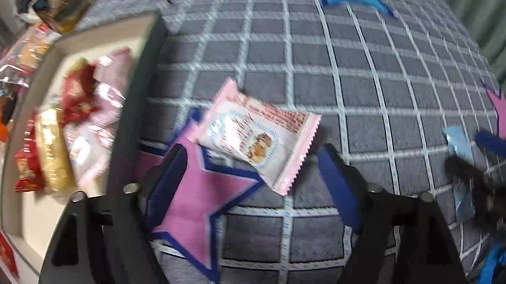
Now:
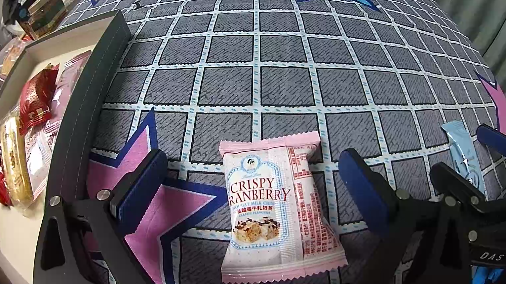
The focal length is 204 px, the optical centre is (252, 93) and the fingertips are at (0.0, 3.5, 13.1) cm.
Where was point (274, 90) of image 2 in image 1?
[304, 93]
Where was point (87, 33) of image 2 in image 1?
[124, 31]
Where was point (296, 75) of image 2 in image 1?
[322, 79]
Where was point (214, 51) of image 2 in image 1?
[251, 54]
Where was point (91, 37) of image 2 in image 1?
[128, 34]
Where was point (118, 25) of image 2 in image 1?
[157, 25]
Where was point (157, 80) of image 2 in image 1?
[200, 80]
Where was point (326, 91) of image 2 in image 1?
[347, 95]
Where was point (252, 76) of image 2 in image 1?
[285, 79]
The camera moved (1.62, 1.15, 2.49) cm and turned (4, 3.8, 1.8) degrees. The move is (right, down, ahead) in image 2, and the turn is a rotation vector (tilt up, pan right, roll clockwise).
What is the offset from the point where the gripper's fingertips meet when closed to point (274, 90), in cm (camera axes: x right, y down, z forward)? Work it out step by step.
Same point in image 1: (304, 93)
Lens distortion: too large to triangulate
Depth by eye ≈ 14.0 cm
Right of the camera = (x − centre x) × depth ÷ focal length = (274 − 252) × 14.0 ÷ 204 = 1.5 cm
Down from the camera = (y − centre y) × depth ÷ focal length = (90 − 93) × 14.0 ÷ 204 = -0.2 cm
Offset = (right, down, depth) − fingertips = (1.5, -0.2, 14.0) − (0.0, 3.5, 13.1) = (1.5, -3.7, 0.9) cm
Between the fingers? no
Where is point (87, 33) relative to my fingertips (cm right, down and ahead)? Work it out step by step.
Same point in image 1: (124, 31)
Lens distortion: too large to triangulate
Depth by eye ≈ 16.4 cm
Right of the camera ≈ -18.4 cm
Down from the camera ≈ -6.7 cm
Offset = (right, down, depth) − fingertips = (-18.4, -6.7, 16.4) − (0.0, 3.5, 13.1) = (-18.4, -10.2, 3.3) cm
Between the fingers? no
